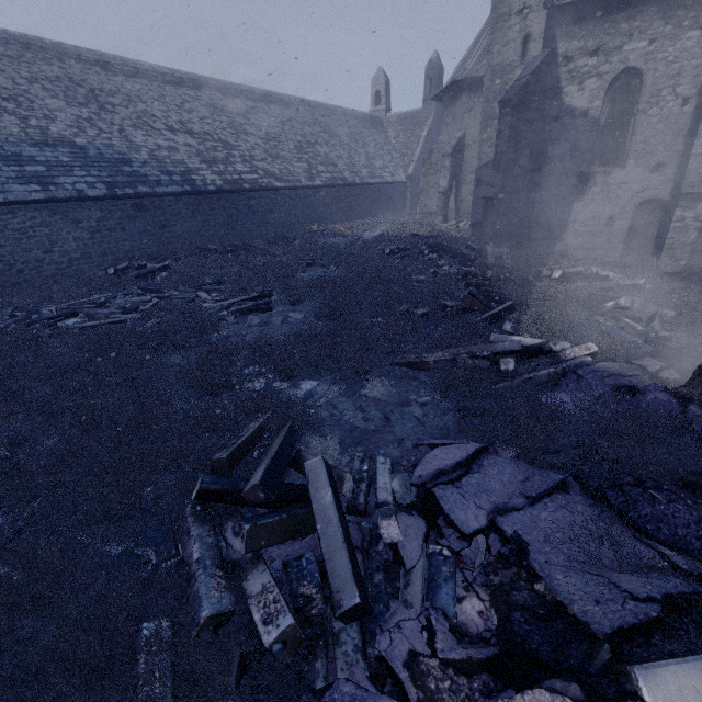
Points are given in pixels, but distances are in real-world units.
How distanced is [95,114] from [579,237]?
19.4 meters

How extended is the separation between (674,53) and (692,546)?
43.8 ft

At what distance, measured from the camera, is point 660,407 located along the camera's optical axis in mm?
3854

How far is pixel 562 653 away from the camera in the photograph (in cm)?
197

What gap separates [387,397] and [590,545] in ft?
8.82

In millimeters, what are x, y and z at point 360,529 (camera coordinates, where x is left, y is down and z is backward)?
(-78, 1482, -2918)

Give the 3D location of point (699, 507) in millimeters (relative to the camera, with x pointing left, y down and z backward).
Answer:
(-2622, 1177, -2643)

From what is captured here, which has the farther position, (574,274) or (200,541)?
(574,274)

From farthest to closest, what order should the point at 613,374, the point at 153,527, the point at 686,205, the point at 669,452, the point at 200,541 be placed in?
1. the point at 686,205
2. the point at 613,374
3. the point at 669,452
4. the point at 153,527
5. the point at 200,541

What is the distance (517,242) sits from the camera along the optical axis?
42.7 feet

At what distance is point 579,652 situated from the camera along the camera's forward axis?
1.96 metres

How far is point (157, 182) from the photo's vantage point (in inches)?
560

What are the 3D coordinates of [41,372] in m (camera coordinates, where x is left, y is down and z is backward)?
(5.03, 0.35, -5.70)

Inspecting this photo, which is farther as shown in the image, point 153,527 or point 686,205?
point 686,205

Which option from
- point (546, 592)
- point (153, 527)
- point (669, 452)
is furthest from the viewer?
point (669, 452)

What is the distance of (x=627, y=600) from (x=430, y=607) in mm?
1178

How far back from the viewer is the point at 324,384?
17.3ft

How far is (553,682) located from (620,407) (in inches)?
125

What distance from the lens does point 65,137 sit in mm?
12898

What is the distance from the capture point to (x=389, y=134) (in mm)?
34156

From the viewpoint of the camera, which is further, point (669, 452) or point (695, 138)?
point (695, 138)

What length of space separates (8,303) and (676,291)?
16.5m

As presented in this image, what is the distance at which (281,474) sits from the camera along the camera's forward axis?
3.17 m
